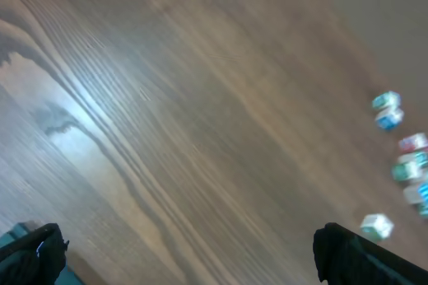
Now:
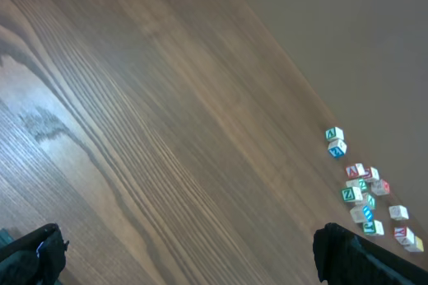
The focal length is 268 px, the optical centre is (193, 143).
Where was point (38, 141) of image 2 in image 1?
[48, 135]
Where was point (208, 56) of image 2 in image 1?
[228, 25]
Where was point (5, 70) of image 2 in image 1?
[13, 67]
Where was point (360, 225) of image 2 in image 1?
[416, 206]
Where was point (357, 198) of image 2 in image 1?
[412, 176]
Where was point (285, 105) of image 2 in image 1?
[321, 72]
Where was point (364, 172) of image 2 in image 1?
[425, 144]
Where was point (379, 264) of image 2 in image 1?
on the gripper
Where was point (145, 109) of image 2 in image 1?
[156, 93]
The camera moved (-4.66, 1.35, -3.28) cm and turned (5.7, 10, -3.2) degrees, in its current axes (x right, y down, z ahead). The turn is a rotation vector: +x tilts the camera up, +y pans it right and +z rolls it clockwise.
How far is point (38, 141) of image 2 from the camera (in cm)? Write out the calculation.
Match in image 1: (48, 135)
Lens distortion: small
Corrected for the turn = (48, 135) rotated by (-5.7, -10, 3.2) degrees = (-20, 152)
Shift in x = -20 - 38 = -58 px
Pixels from centre = -20 - 193 = -213 px
Depth = (focal length · move right - pixels from centre · move ahead) / shift = (268 · (-4.66) - (-213) · (-3.28)) / (-58) = (-1248.88 - 698.64) / (-58) = -1947.52 / (-58) = 33.6 cm
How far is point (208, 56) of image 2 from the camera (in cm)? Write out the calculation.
Match in image 1: (228, 25)
Lens distortion: small
Corrected for the turn = (228, 25) rotated by (-5.7, -10, 3.2) degrees = (186, 57)
Shift in x = 186 - 208 = -22 px
Pixels from centre = 186 - 193 = -7 px
Depth = (focal length · move right - pixels from centre · move ahead) / shift = (268 · (-4.66) - (-7) · (-3.28)) / (-22) = (-1248.88 - 22.96) / (-22) = -1271.84 / (-22) = 57.8 cm
